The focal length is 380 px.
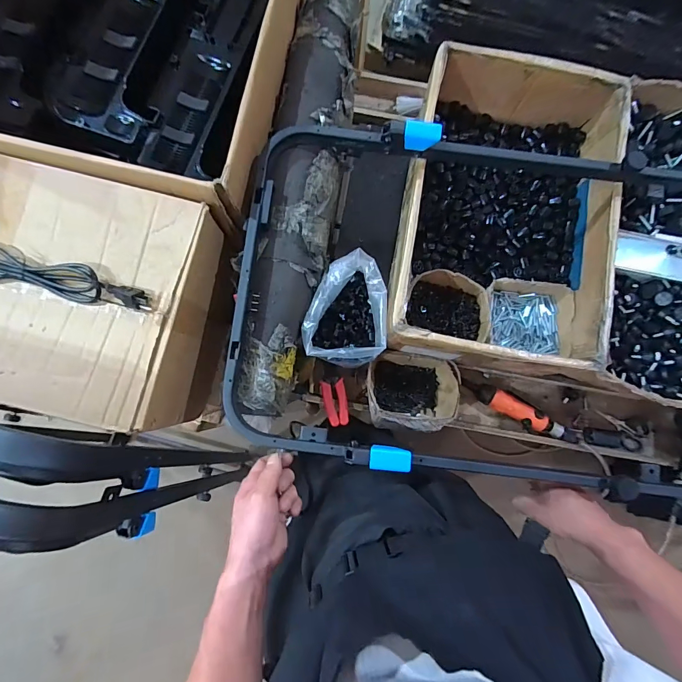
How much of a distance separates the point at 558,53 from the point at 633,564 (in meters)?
1.551

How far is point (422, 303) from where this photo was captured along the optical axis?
752mm

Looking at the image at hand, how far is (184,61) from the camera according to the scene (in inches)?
27.09

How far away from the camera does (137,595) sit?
1578 mm

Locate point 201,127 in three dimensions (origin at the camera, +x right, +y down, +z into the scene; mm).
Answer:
(-249, -379, 684)

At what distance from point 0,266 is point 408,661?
0.688m

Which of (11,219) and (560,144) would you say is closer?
(11,219)

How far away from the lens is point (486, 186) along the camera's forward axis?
800 mm

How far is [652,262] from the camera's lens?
77.0 centimetres

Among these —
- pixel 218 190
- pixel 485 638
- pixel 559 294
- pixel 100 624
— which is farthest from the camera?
pixel 100 624

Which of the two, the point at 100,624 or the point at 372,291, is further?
the point at 100,624

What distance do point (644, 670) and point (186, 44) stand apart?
38.75 inches

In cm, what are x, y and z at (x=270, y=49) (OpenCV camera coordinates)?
(-11.0, -45.3, 59.7)

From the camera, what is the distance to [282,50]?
648 millimetres

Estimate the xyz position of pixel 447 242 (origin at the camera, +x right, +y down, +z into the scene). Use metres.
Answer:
(0.215, -0.199, 0.775)

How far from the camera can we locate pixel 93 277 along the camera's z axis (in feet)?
1.757

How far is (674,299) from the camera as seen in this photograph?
0.753 m

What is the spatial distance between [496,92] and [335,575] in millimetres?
873

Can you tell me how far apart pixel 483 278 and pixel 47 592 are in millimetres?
1801

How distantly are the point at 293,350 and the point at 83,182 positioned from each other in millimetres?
388

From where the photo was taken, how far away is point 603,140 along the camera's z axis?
0.728m

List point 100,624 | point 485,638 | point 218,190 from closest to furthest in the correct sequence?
point 485,638 → point 218,190 → point 100,624

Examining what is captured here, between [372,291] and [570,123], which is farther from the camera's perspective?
[570,123]
